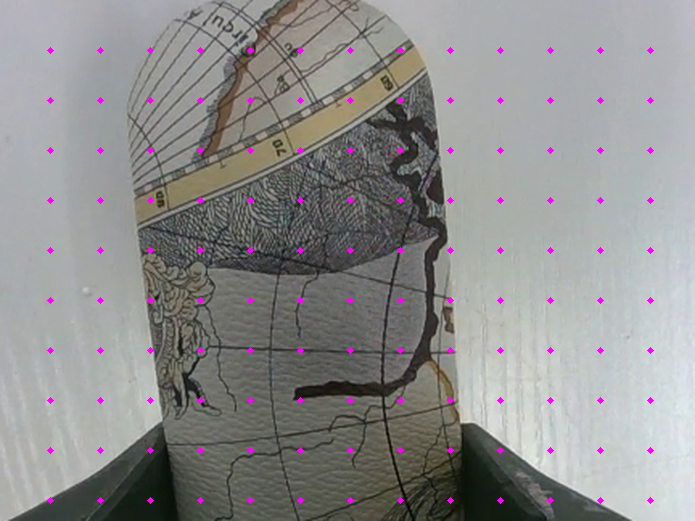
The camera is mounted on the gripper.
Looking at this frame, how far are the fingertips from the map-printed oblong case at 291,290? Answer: 1.9 in
